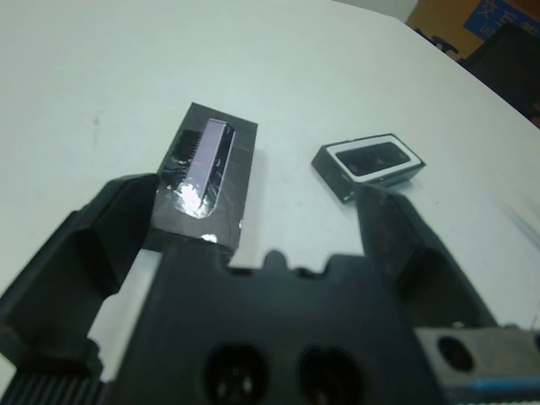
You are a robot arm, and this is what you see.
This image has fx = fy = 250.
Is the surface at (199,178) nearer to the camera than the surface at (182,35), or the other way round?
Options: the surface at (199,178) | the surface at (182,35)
the surface at (199,178)
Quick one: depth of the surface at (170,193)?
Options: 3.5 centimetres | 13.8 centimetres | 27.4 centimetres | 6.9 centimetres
13.8 centimetres
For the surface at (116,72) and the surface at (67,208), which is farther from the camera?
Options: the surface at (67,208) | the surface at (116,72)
the surface at (116,72)
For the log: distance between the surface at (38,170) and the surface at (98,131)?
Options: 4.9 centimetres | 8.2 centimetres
4.9 centimetres
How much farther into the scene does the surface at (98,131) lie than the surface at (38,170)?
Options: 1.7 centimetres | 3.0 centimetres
3.0 centimetres
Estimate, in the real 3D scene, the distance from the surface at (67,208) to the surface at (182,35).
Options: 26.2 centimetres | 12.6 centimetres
26.2 centimetres
